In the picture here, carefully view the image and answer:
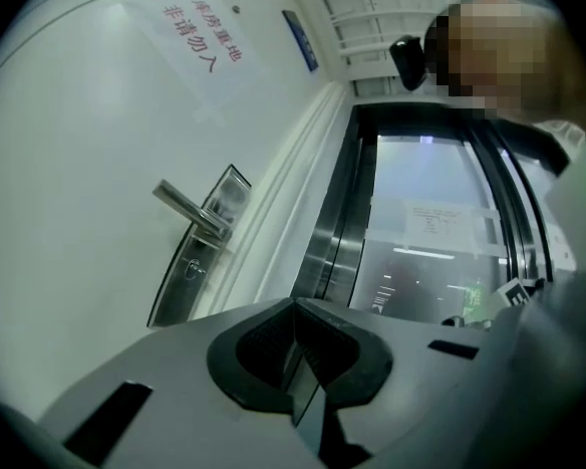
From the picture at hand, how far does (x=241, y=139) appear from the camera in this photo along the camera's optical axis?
273 millimetres

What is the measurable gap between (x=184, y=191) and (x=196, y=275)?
146mm

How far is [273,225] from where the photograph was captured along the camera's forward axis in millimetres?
344

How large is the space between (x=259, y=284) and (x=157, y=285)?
198 mm

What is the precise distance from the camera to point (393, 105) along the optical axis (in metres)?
0.830

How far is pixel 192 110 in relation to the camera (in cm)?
17.5

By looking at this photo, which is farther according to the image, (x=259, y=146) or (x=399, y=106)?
(x=399, y=106)

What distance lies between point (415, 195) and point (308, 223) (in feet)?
1.827

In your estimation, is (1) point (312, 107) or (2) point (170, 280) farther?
(1) point (312, 107)

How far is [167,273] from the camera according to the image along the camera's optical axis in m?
0.200

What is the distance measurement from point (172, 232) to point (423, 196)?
913 mm

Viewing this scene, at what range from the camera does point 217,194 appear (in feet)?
0.828

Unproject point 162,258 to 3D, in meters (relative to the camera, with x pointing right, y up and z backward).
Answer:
(-0.205, -0.040, -0.192)

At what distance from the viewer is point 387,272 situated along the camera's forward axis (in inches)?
20.95

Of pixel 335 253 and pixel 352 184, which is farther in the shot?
pixel 352 184

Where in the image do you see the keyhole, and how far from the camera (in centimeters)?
(196, 269), 23.7 centimeters

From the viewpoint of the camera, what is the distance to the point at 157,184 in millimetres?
167

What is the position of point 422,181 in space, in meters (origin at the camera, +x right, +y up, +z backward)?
(0.662, 0.262, -0.608)
